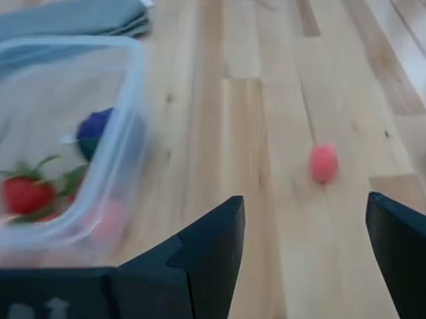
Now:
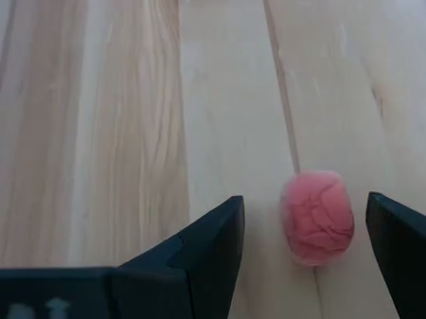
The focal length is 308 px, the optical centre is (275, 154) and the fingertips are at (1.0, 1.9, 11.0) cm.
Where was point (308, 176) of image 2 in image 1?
[320, 147]
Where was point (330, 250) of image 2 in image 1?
[328, 170]
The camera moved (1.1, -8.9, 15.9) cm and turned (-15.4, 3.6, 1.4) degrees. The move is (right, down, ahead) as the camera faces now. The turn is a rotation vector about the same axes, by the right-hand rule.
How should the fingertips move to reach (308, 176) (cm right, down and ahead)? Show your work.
Same point in image 1: (320, 147)
Lens distortion: small
Corrected for the turn = (320, 147) rotated by (15.4, -3.6, -1.4) degrees = (301, 61)
Shift in y = 61 - 176 = -115 px
Pixels from centre = 61 - 154 = -93 px
Depth = (focal length * move down - pixels from centre * move ahead) / shift = (308 * (-8.9) - (-93) * 15.9) / (-115) = (-2741.2 - (-1478.7)) / (-115) = -1262.5 / (-115) = 11.0 cm
Right of the camera = (x - centre x) * depth / focal length = (308 - 275) * 11.0 / 308 = 1.2 cm
Down from the camera = (y - centre y) * depth / focal length = (176 - 154) * 11.0 / 308 = 0.8 cm
From the fingertips = (right, down, depth) - fingertips = (1.2, 0.8, 11.0) - (1.0, 1.9, 11.0) = (0.2, -1.1, 0.0) cm
Between the fingers? maybe
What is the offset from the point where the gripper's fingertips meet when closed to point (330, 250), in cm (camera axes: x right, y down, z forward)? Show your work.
Same point in image 1: (328, 170)
Lens distortion: small
Corrected for the turn = (328, 170) rotated by (15.4, -3.6, -1.4) degrees = (308, 85)
Shift in y = 85 - 250 = -165 px
Pixels from centre = 85 - 154 = -69 px
Depth = (focal length * move down - pixels from centre * move ahead) / shift = (308 * (-8.9) - (-69) * 15.9) / (-165) = (-2741.2 - (-1097.1)) / (-165) = -1644.1 / (-165) = 10.0 cm
Right of the camera = (x - centre x) * depth / focal length = (330 - 275) * 10.0 / 308 = 1.8 cm
Down from the camera = (y - centre y) * depth / focal length = (250 - 154) * 10.0 / 308 = 3.1 cm
From the fingertips = (right, down, depth) - fingertips = (1.8, 3.1, 10.0) - (1.0, 1.9, 11.0) = (0.8, 1.2, -1.0) cm
Between the fingers? yes
